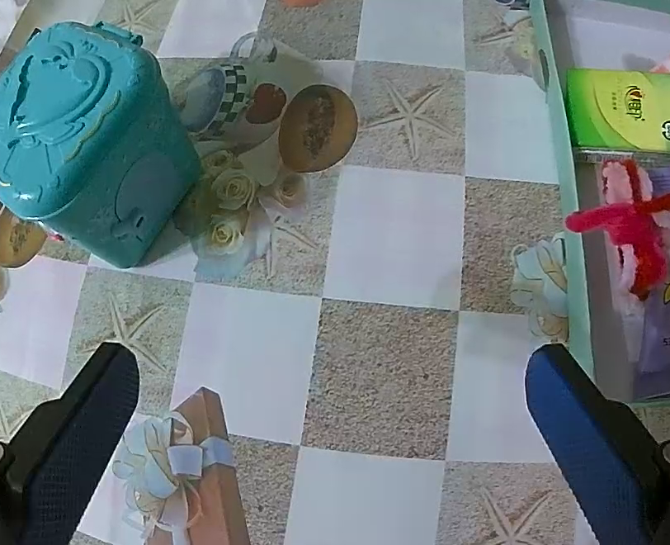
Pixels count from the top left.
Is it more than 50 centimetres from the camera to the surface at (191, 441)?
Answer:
no
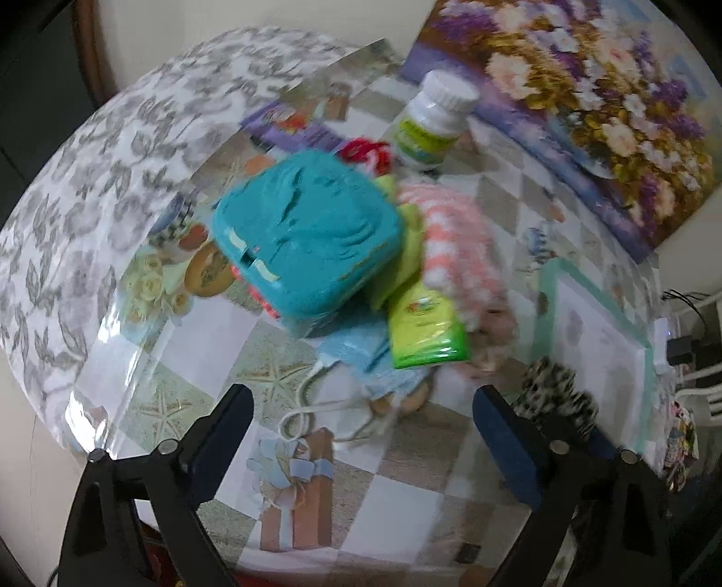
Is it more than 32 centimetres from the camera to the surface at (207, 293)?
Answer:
no
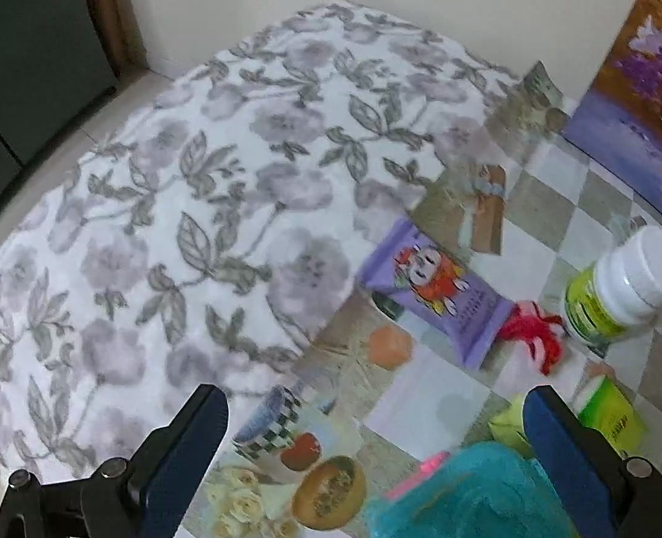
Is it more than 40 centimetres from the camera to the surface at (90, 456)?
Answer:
no
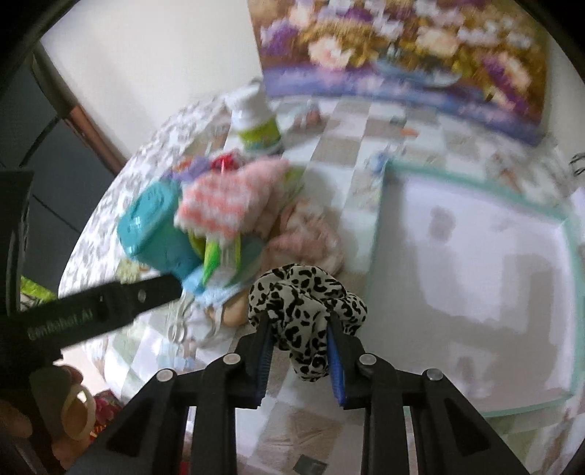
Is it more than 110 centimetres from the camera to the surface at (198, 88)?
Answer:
no
